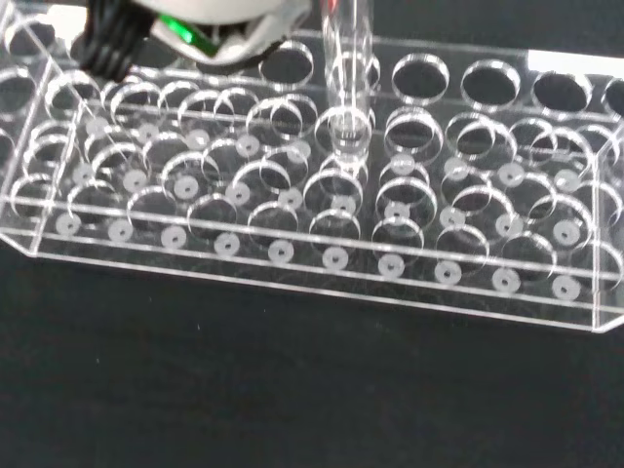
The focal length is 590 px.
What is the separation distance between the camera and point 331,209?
0.873ft

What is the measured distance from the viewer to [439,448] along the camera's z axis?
0.23 m

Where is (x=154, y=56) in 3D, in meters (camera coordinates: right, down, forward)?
(-0.080, -0.089, 0.299)

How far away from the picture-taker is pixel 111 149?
0.922ft

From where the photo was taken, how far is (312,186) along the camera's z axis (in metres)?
0.27

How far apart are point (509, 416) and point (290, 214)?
123 mm

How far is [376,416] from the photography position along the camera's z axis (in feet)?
0.78

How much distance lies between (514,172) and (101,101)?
0.646 feet

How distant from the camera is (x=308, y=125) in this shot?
282 mm

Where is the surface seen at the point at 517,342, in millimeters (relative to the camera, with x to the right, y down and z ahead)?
(82, 44, 244)

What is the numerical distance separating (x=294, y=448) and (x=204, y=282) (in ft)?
0.26

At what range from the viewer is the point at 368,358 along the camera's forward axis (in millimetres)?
244

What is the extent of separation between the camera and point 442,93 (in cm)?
28.5

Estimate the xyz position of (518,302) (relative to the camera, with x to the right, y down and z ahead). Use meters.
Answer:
(0.084, 0.028, 0.248)

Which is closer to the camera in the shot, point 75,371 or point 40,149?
point 75,371

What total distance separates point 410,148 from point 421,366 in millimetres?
99

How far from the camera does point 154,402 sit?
0.24 metres

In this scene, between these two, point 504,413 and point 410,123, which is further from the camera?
point 410,123

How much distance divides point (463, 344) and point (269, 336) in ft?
0.26

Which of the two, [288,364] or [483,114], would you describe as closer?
[288,364]

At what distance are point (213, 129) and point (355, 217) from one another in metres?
0.08
